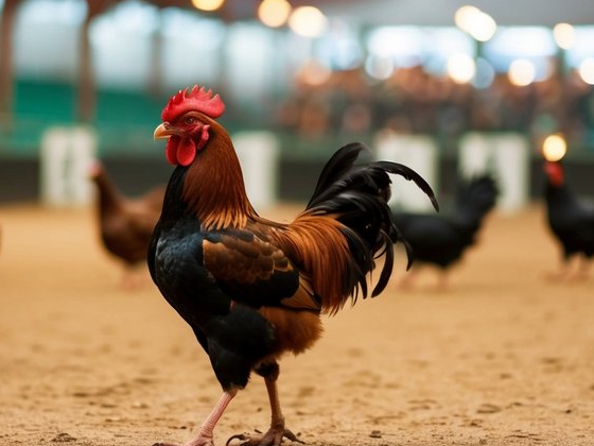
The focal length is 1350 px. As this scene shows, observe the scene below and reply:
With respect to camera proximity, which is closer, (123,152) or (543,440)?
(543,440)

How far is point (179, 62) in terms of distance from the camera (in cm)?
4592

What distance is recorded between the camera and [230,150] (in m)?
6.39

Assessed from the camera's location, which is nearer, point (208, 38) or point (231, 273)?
point (231, 273)

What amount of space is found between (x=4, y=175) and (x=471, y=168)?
31.3 ft

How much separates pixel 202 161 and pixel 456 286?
9.33m

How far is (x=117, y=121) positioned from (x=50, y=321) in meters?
28.9

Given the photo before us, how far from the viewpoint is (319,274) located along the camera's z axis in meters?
6.47

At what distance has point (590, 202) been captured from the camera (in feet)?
98.8

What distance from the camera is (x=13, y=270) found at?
15.9m

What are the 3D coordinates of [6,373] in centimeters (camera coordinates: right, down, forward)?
(-191, 99, 885)

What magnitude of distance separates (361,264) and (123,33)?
125ft

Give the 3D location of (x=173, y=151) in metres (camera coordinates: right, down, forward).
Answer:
(-0.58, -0.33, 6.29)

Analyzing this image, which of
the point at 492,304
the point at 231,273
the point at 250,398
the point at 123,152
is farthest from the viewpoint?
the point at 123,152

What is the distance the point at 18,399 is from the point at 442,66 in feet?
121

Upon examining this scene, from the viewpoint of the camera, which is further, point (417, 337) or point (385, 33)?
point (385, 33)

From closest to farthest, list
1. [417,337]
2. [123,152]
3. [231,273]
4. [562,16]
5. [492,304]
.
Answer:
[231,273] → [417,337] → [492,304] → [123,152] → [562,16]

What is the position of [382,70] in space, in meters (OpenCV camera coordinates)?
(2.80, -4.99, 44.18)

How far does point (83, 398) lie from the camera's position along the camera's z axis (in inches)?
311

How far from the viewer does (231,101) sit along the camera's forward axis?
46071 millimetres

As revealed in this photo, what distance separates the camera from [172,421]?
284 inches

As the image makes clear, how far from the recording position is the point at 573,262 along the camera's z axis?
58.9 feet

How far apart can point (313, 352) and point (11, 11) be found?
79.4 ft
